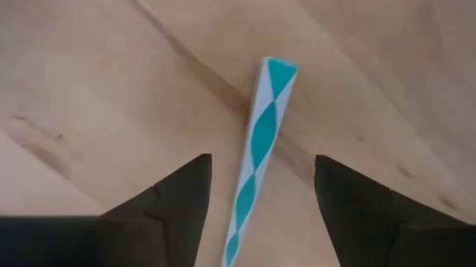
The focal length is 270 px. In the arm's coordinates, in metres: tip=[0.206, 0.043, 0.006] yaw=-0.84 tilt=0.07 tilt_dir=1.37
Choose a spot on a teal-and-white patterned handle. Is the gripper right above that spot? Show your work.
Teal-and-white patterned handle: at (261, 138)
Going straight down, the gripper lands at: (266, 153)
Gap right in the picture ≈ -0.003 m
Gap up in the picture ≈ 0.008 m
Picture right, in the arm's axes = (cos(yaw), sin(yaw)) = (cos(-0.84), sin(-0.84)) = (0.667, -0.745)
Picture up, in the arm's axes = (-sin(yaw), cos(yaw)) = (0.745, 0.667)
Move = gap right · picture right + gap up · picture up = -0.003 · (0.667, -0.745) + 0.008 · (0.745, 0.667) = (0.004, 0.008) m
Target = tip + move = (0.206, 0.043) + (0.004, 0.008) = (0.210, 0.051) m
Length of the move = √(0.004² + 0.008²) = 0.009 m
Lined up (within 0.02 m)? 0.009 < 0.02, so yes
